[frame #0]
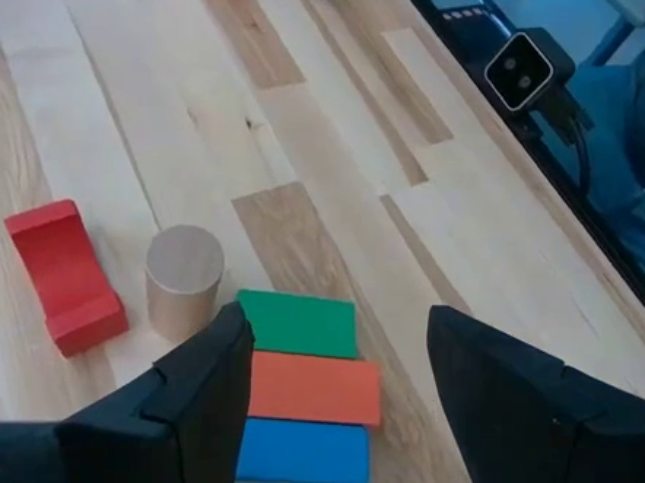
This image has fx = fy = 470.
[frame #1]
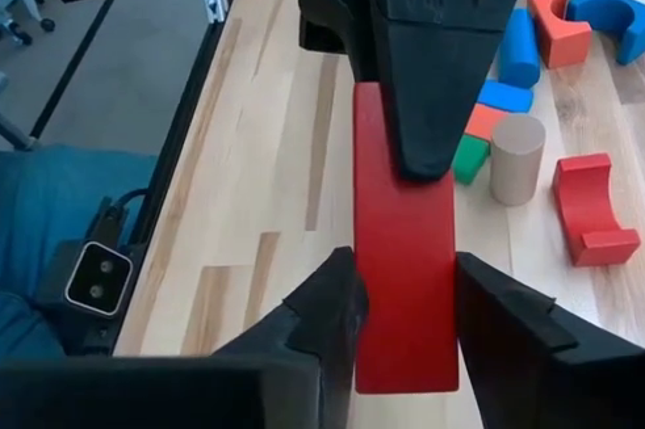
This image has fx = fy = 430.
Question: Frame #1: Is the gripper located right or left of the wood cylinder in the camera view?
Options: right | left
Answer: left

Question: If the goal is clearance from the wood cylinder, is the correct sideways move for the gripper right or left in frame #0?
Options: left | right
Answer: right

